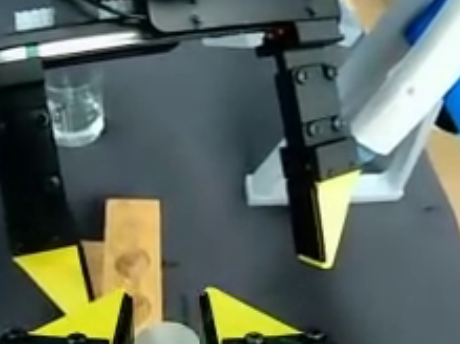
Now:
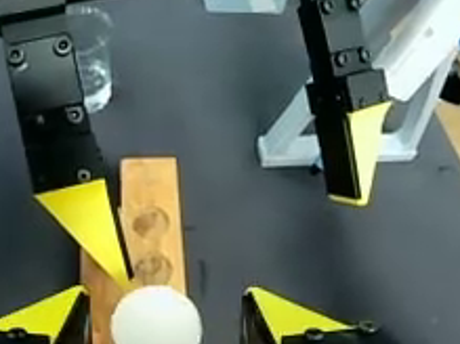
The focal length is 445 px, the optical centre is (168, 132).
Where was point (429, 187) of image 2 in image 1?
[415, 227]
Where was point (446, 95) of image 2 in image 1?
[442, 126]
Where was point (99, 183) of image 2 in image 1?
[70, 248]
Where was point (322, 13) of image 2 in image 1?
[296, 83]
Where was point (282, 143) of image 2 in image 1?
[268, 184]
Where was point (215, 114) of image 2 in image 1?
[204, 150]
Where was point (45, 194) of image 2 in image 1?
[21, 256]
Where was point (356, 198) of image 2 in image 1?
[321, 261]
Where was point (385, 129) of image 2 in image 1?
[372, 171]
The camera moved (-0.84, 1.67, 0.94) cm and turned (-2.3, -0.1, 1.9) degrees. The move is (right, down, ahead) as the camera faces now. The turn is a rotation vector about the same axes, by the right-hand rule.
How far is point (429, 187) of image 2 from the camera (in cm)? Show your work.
Same point in image 1: (415, 227)
Lens distortion: too large to triangulate
Depth by eye ≈ 38.3 cm
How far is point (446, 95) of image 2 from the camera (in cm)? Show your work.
Same point in image 1: (442, 126)
Lens distortion: too large to triangulate
Depth by eye ≈ 156.7 cm
